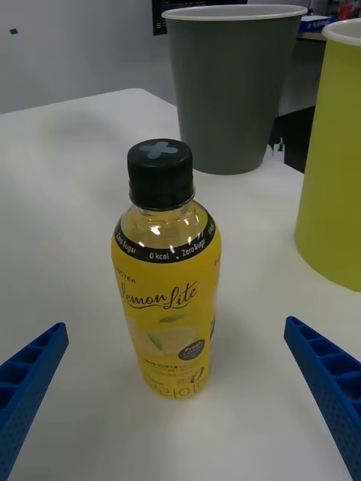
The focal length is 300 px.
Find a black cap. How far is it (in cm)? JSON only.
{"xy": [156, 174], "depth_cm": 12.7}
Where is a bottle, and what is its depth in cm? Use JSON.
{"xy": [165, 259], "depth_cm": 14.4}
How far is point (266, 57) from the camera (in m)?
0.395
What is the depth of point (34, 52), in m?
1.483
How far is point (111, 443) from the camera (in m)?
0.225
